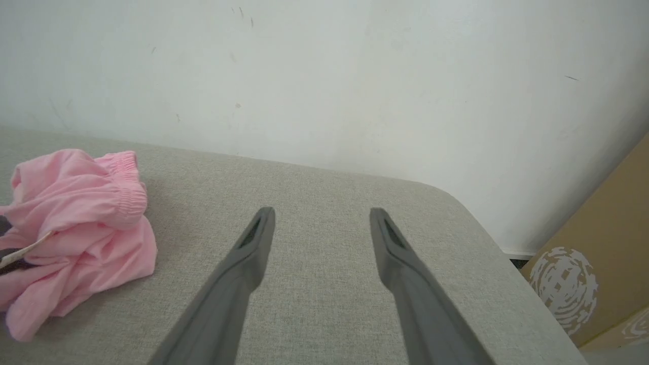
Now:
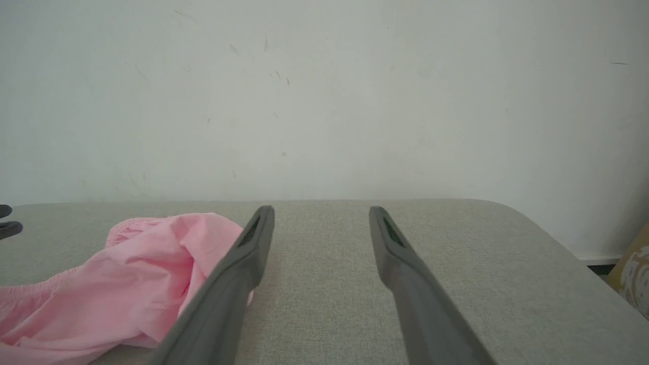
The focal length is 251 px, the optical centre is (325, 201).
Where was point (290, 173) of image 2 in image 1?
[242, 127]
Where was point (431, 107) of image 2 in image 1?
[397, 83]
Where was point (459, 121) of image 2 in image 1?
[421, 104]
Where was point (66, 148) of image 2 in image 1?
out of view
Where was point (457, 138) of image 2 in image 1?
[416, 120]
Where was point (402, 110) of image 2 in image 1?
[368, 80]
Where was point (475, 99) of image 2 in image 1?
[439, 84]
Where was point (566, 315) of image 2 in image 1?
[477, 293]
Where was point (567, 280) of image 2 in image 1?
[485, 263]
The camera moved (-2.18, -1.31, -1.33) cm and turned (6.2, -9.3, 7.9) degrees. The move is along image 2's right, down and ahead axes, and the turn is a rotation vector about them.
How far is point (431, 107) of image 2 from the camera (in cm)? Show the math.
Match in image 1: (397, 83)
Lens distortion: small
Corrected for the turn = (397, 83) rotated by (-6.2, 9.3, -7.9) degrees = (423, 98)
Parallax in y = 98 - 107 = -9 px, too small to triangulate
Estimated depth ≈ 49.1 cm
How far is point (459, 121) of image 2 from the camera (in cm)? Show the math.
Match in image 1: (421, 104)
Lens distortion: small
Corrected for the turn = (421, 104) rotated by (-6.2, 9.3, -7.9) degrees = (453, 113)
Parallax in y = 113 - 121 = -8 px, too small to triangulate
Estimated depth ≈ 50.0 cm
